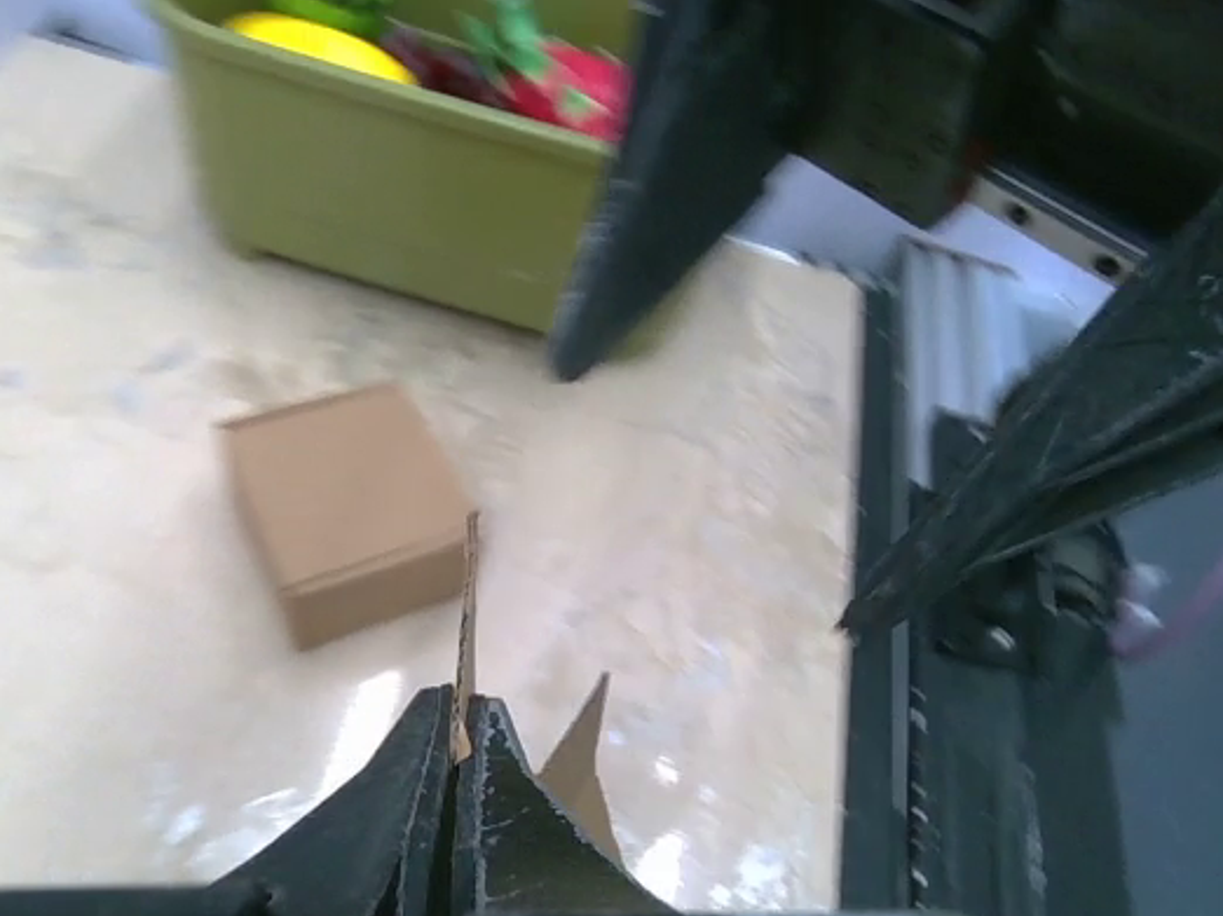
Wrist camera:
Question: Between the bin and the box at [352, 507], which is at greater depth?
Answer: The bin

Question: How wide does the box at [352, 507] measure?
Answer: About 10.6cm

